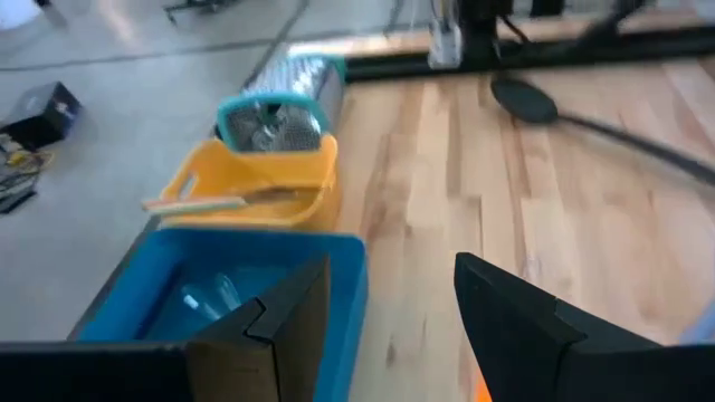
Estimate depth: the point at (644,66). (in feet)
around 1.8 feet
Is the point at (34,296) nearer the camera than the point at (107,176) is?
yes
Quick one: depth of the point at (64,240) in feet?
around 6.2 feet
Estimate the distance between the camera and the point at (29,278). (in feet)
around 5.8 feet
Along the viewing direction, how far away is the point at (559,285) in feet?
around 1.1 feet
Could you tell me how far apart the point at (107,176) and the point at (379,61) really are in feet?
around 7.3 feet
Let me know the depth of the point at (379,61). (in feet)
around 2.2 feet
